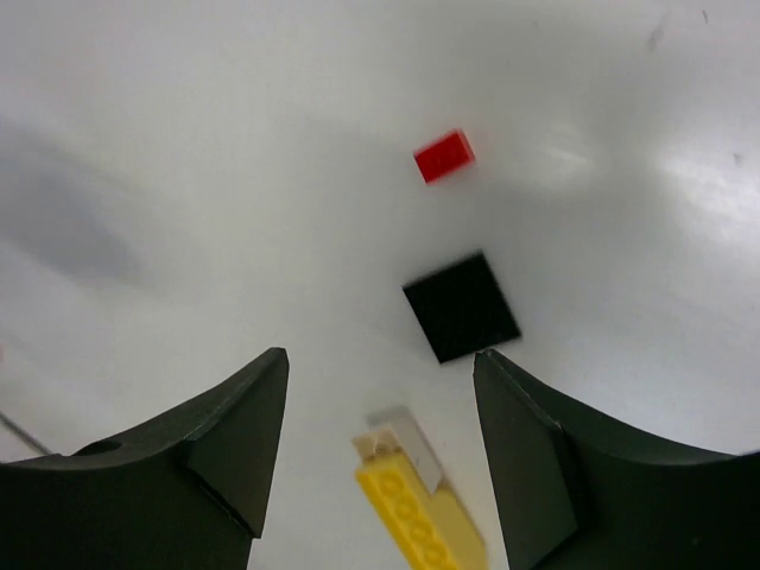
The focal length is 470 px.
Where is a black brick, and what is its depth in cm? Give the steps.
Pixel: (461, 305)
Endpoints: (422, 329), (501, 293)
Size in the image = √((501 - 422)² + (329 - 293)²) = 87 px
Real size ≈ 4.7 cm
Depth = focal length × real size / size in the image = 470 × 4.7 / 87 = 25.4 cm
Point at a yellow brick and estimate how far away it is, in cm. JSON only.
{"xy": [422, 523], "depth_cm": 25.4}
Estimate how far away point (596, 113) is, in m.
0.20
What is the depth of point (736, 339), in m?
0.20
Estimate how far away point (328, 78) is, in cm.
24.0
